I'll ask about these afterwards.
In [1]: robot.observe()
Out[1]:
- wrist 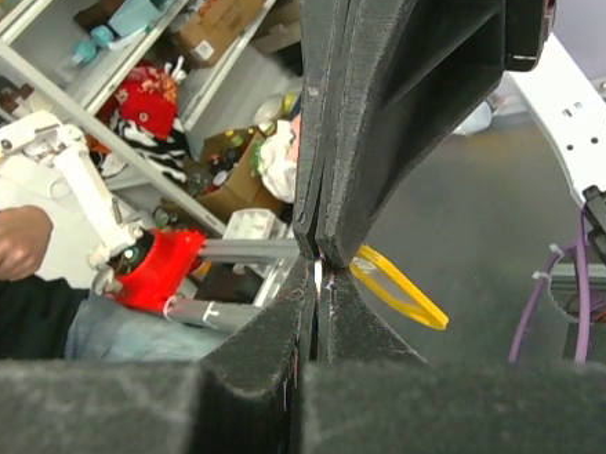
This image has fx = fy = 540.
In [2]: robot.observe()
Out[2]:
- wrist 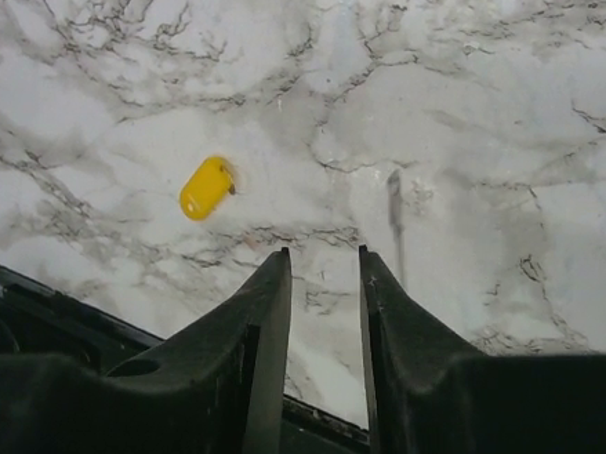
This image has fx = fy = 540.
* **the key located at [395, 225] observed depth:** 27 cm.
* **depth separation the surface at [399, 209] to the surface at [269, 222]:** 4 cm.
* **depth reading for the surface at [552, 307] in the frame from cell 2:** 24 cm.
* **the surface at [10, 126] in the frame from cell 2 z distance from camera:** 40 cm.
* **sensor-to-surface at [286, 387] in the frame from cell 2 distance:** 34 cm.
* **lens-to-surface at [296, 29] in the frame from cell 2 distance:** 27 cm.
